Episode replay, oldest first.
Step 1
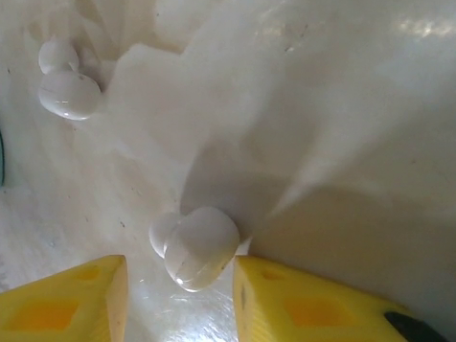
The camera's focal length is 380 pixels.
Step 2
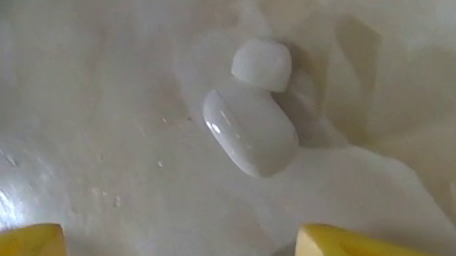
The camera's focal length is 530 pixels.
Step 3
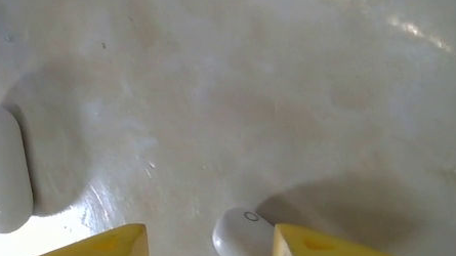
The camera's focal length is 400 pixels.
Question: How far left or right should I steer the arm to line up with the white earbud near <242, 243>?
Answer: For the white earbud near <242, 243>: 0.3 inches to the right.

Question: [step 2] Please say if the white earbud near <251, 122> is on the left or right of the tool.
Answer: Easy: right.

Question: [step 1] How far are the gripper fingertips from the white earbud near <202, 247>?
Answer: My estimate: 0.5 inches.

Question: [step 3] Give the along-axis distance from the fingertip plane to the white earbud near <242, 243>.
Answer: About 0.4 inches.

